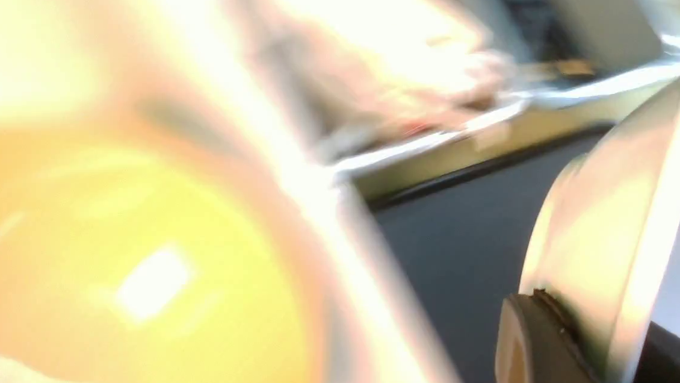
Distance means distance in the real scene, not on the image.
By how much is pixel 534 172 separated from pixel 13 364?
0.423 metres

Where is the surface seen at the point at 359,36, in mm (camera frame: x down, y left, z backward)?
(-111, -14, -391)

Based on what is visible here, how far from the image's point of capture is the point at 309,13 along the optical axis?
0.380m

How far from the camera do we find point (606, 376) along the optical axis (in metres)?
0.093

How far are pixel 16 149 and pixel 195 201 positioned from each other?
89mm

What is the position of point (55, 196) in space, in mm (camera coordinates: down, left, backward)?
(2, 146, -283)

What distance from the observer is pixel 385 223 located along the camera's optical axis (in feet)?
1.426

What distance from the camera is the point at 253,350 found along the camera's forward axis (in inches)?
11.04

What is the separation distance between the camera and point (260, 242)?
28.9 centimetres

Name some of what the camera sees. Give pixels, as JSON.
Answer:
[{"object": "white plate", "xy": [638, 228]}]

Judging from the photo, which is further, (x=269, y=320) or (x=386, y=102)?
(x=386, y=102)

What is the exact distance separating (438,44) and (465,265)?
0.583 ft

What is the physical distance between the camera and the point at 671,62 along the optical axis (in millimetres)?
519

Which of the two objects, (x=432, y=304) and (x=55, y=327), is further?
(x=432, y=304)

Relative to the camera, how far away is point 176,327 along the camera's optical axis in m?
0.289

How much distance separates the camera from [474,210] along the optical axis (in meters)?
0.466

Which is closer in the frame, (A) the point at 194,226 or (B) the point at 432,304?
(A) the point at 194,226

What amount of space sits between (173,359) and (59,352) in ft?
0.179
